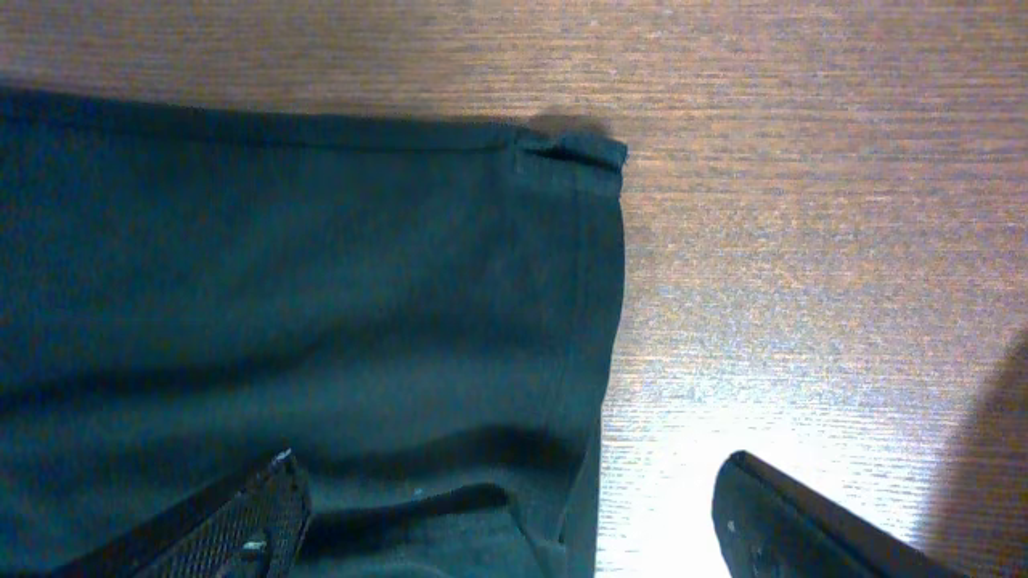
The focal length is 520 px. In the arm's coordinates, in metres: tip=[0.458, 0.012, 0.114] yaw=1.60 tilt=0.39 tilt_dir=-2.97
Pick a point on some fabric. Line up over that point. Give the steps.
Fabric: pixel (318, 286)
Where the gripper would land: (527, 359)
Offset right in the image ≈ -0.088 m
Offset up in the image ≈ 0.030 m
Image right, in the arm's axes = (cos(yaw), sin(yaw)) = (cos(1.60), sin(1.60)) = (-0.029, 1.000)
Image up, in the arm's axes = (-sin(yaw), cos(yaw)) = (-1.000, -0.029)
Move = offset right × image right + offset up × image up = -0.088 × (-0.029, 1.000) + 0.030 × (-1.000, -0.029) = (-0.027, -0.089) m
Target = tip + move = (0.458, 0.012) + (-0.027, -0.089) = (0.431, -0.077) m
Distance to move = √((-0.027)² + (-0.089)²) = 0.093 m
Already lined up (within 0.02 m)? 0.093 ≥ 0.02, so no
